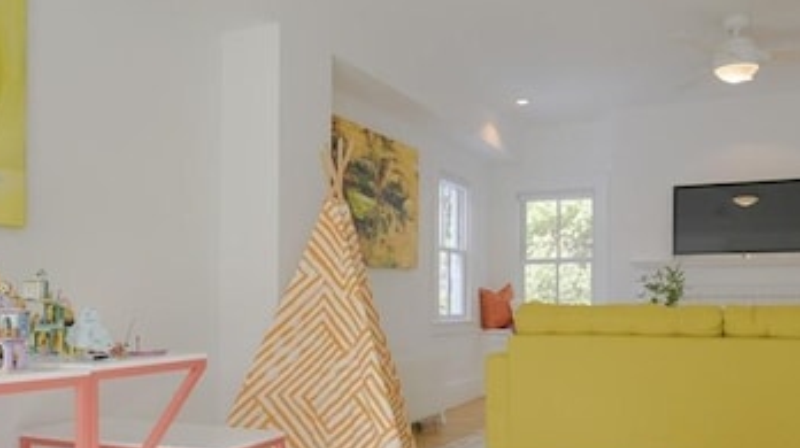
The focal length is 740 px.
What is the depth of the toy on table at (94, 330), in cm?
214.8
